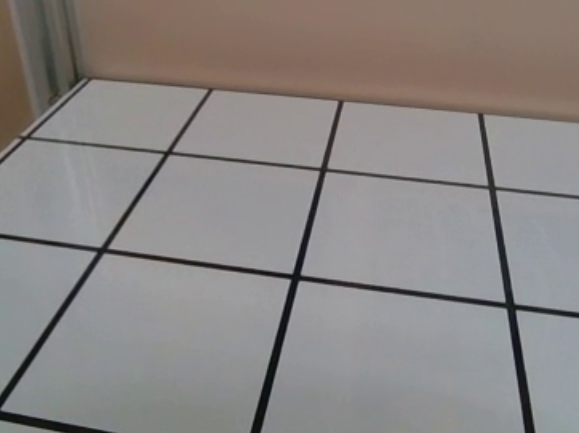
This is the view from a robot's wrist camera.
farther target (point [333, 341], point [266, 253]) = Point [266, 253]
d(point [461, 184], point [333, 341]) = 152 mm
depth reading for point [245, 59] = 498 mm
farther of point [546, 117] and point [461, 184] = Point [546, 117]
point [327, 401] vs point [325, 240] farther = Point [325, 240]
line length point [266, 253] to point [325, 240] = 33 mm
